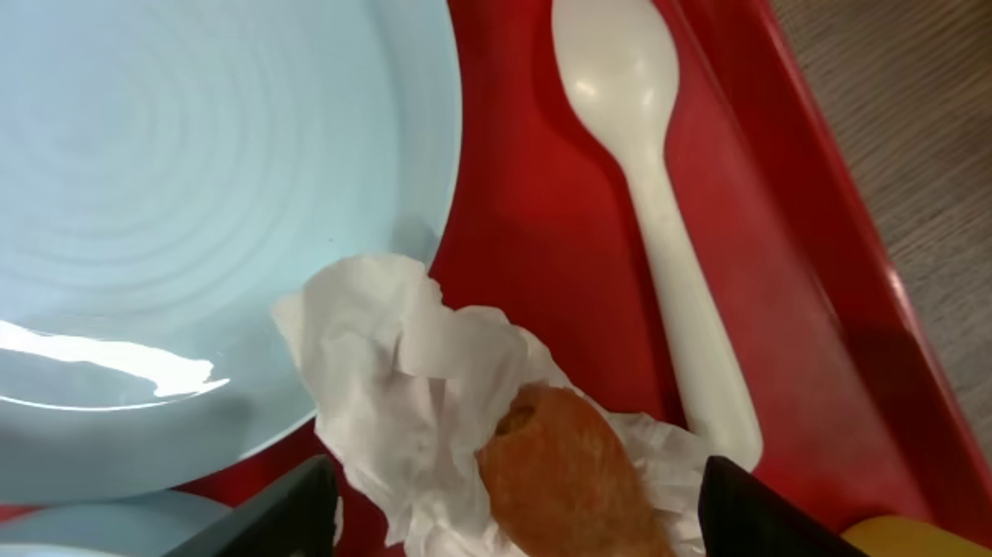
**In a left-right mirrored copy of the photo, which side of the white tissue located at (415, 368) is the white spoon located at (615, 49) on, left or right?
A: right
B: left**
B

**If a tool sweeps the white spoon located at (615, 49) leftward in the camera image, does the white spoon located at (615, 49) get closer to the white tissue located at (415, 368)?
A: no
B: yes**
B

